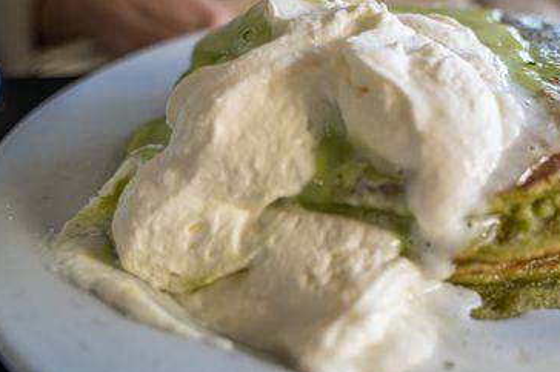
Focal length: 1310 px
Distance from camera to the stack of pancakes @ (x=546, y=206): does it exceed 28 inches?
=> No
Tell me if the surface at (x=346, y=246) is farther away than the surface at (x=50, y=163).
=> No
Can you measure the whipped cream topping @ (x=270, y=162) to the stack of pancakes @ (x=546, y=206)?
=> Approximately 3.7 inches
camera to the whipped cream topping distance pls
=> Approximately 17.0 inches
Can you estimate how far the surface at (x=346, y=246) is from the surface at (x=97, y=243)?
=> Approximately 3.5 inches
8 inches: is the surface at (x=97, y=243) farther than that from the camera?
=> Yes
